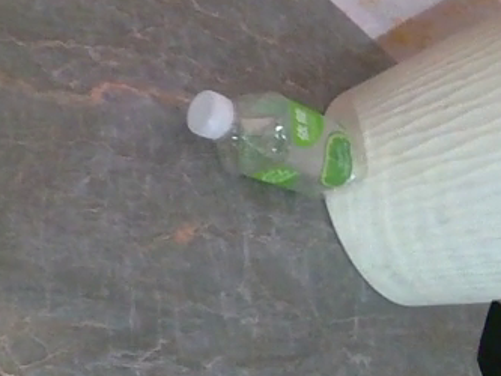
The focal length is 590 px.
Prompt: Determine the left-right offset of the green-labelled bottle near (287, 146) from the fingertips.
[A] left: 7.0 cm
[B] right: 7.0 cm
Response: B

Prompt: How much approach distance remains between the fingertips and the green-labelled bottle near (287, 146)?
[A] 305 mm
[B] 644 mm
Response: A

